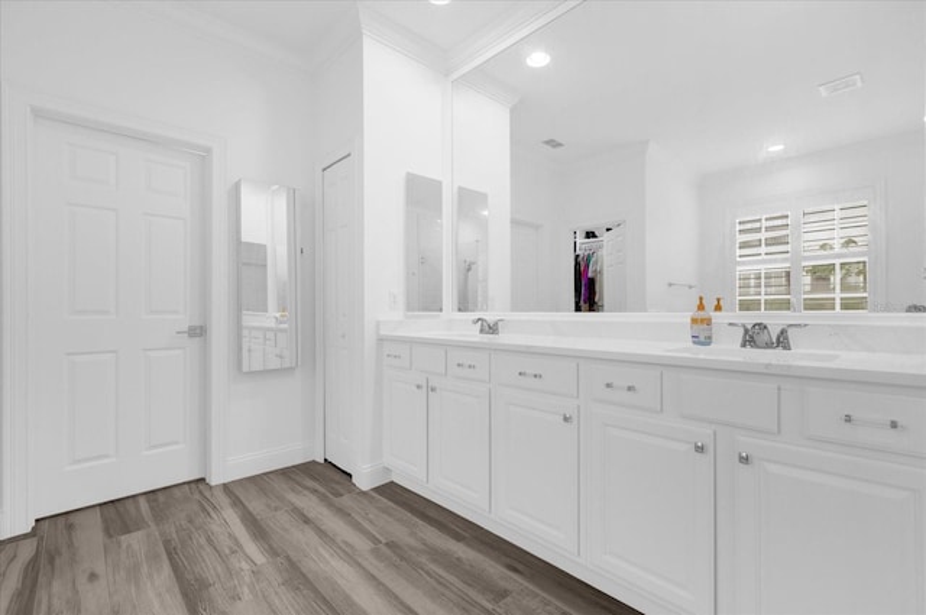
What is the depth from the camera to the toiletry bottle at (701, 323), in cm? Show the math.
Edge pixels: (700, 295), (700, 345)
Real size across the view ≈ 20.3 cm
Apparent size = 345 - 295 = 50 px
Focal length ≈ 450 px
Distance = focal length × real size / apparent size = 450 × 20.3 / 50 = 182.7 cm
